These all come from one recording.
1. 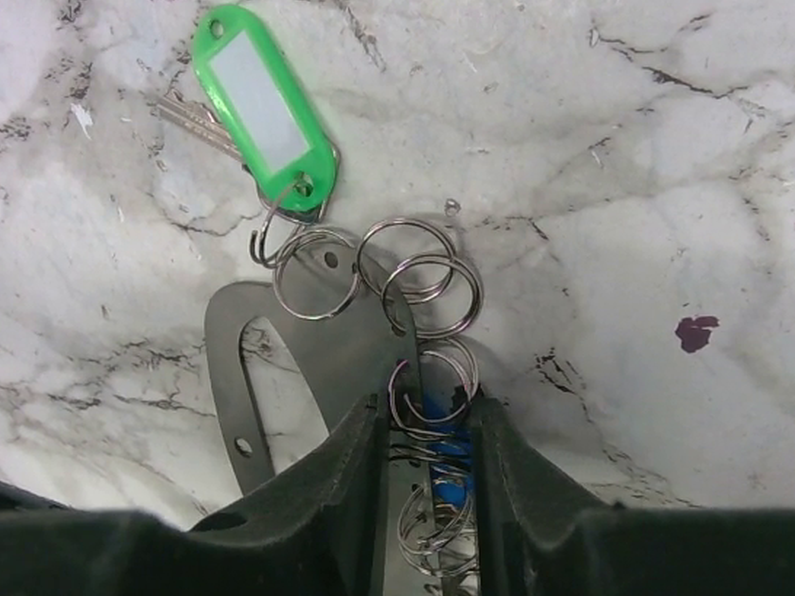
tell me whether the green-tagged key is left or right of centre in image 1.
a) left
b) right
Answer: a) left
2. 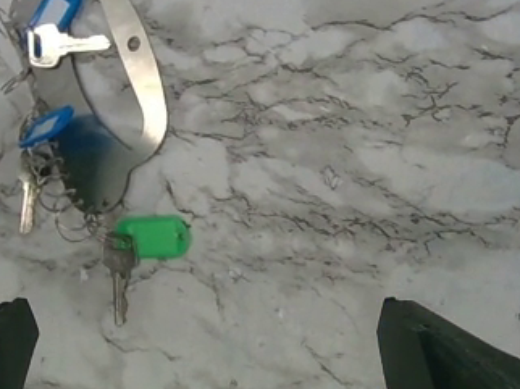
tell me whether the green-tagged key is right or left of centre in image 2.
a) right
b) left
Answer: b) left
